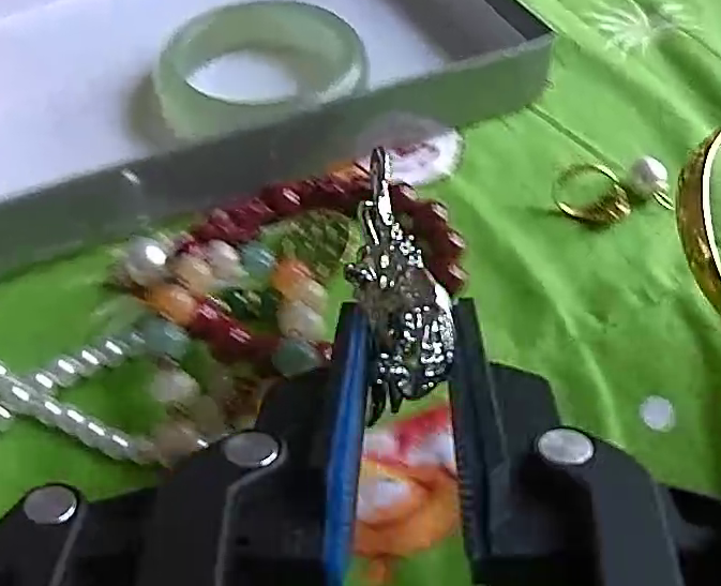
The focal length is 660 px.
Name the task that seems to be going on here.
picking up or sorting jewelry

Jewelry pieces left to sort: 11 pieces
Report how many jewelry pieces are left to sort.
11 pieces

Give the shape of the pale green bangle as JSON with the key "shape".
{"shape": "ring"}

distance from camera to the grey jewelry box at (155, 197), in cm? Leave out the unit.
18.6

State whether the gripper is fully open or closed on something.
closed on an object

So how far is the silver ornate pendant at (402, 315) from the grey jewelry box at (155, 197), in cm? Leave out the unit.
10.0

What is the direct line distance between the point at (146, 478) and the point at (381, 118), in cm? Leave out the unit.
12.9

